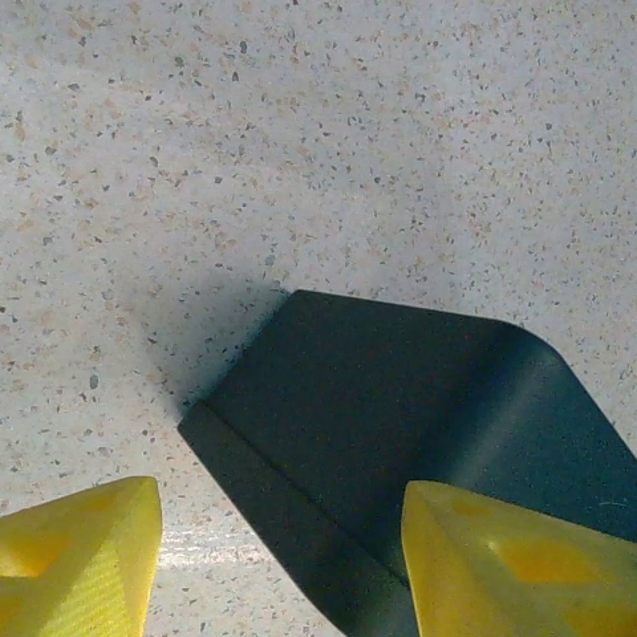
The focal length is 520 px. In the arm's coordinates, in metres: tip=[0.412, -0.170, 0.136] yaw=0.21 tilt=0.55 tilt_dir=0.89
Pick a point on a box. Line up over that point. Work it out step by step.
Box: pixel (406, 398)
Where the gripper would land: (146, 366)
Error right in the image ≈ 0.043 m
Error up in the image ≈ 0.009 m (as if seen from straight overhead; perspective puts the point's pixel below the landing spot)
Image right, in the arm's axes = (cos(yaw), sin(yaw)) = (cos(0.21), sin(0.21)) = (0.978, 0.208)
Image up, in the arm's axes = (-sin(yaw), cos(yaw)) = (-0.208, 0.978)
Move = error right × image right + error up × image up = 0.043 × (0.978, 0.208) + 0.009 × (-0.208, 0.978) = (0.040, 0.018) m
Target = tip + move = (0.412, -0.170) + (0.040, 0.018) = (0.452, -0.152) m
Length of the move = √(0.040² + 0.018²) = 0.044 m
Lined up before the move (within 0.02 m)? 0.044 ≥ 0.02, so no
